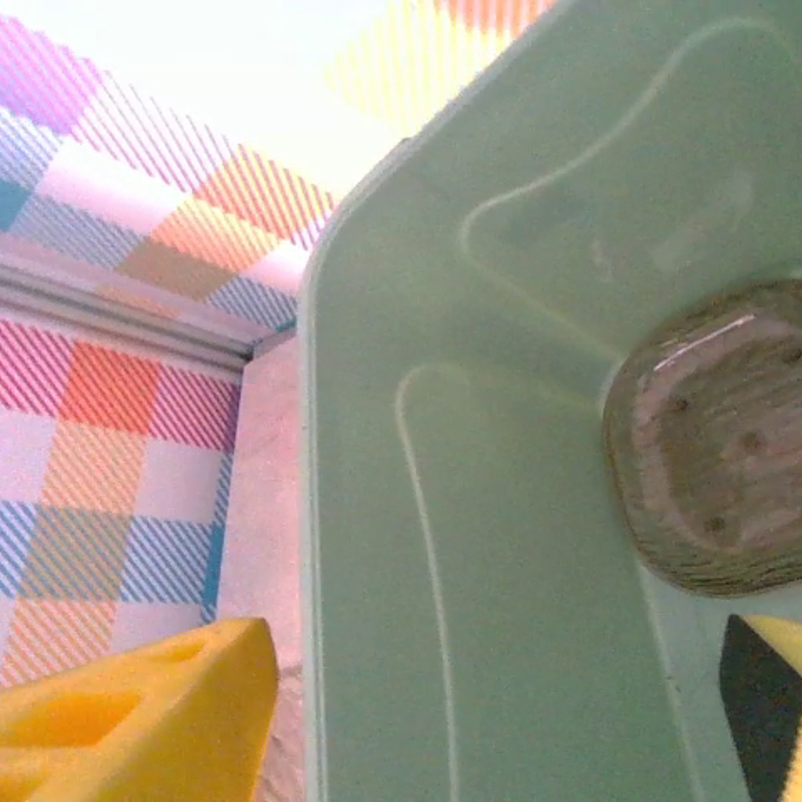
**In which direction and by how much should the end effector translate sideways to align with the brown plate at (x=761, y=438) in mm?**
130 millimeters right.

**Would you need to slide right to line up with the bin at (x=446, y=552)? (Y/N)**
N.

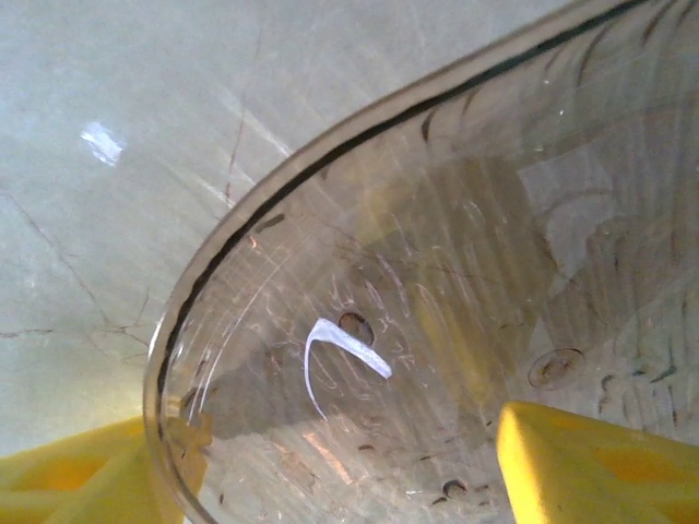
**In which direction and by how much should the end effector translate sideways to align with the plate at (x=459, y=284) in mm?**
20 millimeters right.

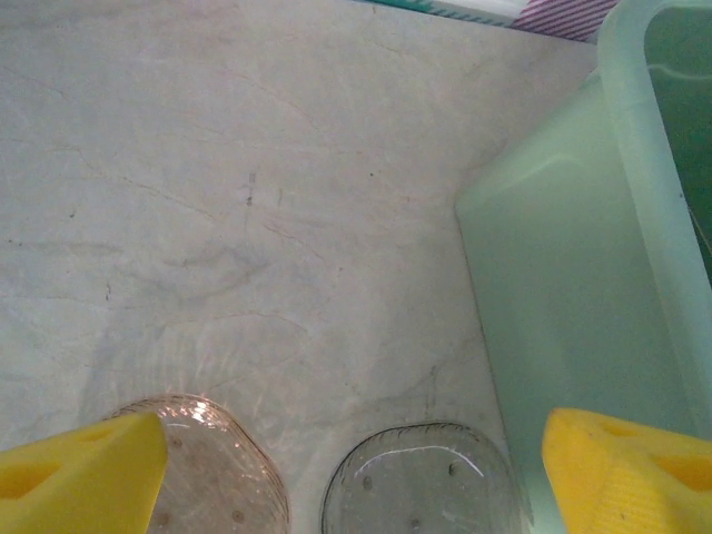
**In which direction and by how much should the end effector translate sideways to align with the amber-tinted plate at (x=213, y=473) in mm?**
89 millimeters left.

